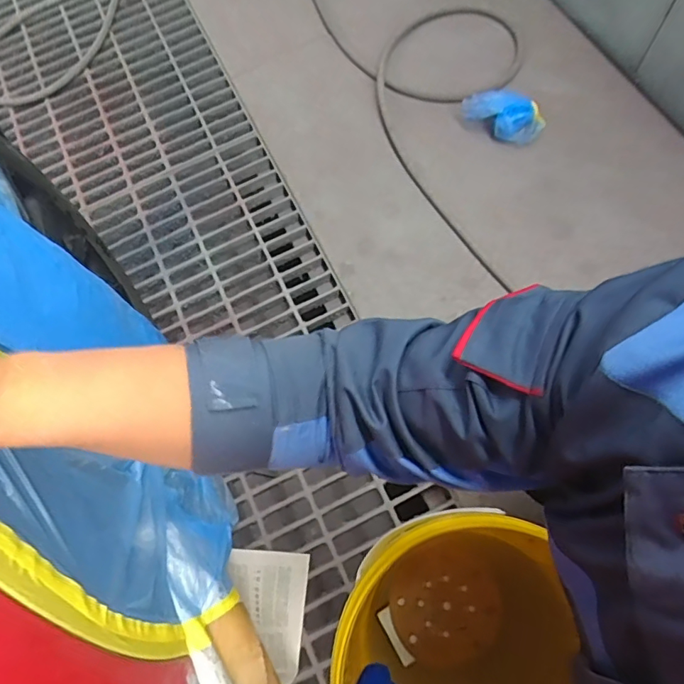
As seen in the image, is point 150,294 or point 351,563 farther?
point 150,294

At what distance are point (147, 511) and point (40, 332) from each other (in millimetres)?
212

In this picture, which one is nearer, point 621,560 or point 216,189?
point 621,560

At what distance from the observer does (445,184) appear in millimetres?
999

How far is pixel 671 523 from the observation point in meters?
0.19

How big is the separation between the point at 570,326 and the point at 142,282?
3.128 feet

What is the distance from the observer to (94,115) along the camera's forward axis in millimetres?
1217

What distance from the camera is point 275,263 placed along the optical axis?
1.02 metres

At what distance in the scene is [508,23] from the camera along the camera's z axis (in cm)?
114.0

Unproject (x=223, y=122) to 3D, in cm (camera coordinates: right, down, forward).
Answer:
(-28.8, -53.2, 117.7)

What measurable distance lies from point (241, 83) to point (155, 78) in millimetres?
247

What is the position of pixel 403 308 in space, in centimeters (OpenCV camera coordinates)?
(11.9, -6.6, 94.6)

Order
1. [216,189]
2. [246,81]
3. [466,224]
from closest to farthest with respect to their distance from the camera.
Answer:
[466,224], [216,189], [246,81]

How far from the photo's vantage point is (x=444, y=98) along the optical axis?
1.07m

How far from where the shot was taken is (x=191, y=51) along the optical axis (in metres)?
1.28

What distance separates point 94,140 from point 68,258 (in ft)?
2.48

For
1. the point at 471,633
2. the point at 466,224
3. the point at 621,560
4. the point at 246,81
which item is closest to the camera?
the point at 621,560

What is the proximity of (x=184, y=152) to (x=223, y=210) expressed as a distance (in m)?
0.20

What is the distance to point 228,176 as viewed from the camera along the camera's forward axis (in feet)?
3.62

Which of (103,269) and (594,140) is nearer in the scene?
(103,269)

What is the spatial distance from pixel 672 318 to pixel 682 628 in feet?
0.39

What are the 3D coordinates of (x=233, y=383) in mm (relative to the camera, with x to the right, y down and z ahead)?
(-70, 26, 310)

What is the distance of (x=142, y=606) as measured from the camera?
44.0 cm
